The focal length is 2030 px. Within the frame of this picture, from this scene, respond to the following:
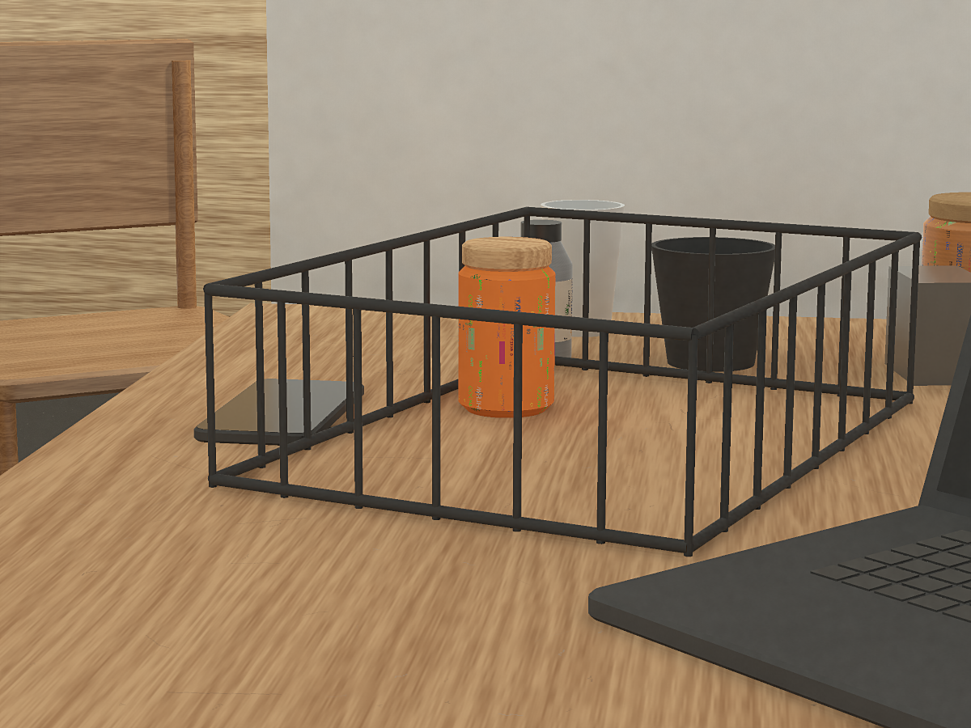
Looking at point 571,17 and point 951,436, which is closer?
point 951,436

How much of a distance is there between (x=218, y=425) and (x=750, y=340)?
0.41 meters

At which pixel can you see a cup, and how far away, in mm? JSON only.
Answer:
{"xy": [730, 294], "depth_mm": 1434}

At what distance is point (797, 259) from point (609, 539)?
0.82 metres

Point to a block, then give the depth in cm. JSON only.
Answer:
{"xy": [932, 323], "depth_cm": 140.0}

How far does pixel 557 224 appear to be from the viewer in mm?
1475

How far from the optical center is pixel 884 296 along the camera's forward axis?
70.61 inches

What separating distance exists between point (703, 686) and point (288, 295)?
364 mm

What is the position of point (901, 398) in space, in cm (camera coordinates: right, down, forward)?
(27.2, 2.3, 133.2)

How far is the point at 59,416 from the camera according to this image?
14.270 ft

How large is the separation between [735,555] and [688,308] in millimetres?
494

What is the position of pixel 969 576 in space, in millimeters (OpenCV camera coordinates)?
(222, 97, 932)

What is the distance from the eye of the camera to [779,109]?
177.3cm

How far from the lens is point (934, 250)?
148.9 cm

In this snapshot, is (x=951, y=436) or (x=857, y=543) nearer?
(x=857, y=543)

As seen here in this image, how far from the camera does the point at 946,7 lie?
173.9 cm

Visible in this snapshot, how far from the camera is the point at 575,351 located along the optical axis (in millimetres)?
1526

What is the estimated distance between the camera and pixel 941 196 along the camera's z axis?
4.950 ft

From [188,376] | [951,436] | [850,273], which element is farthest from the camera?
[188,376]
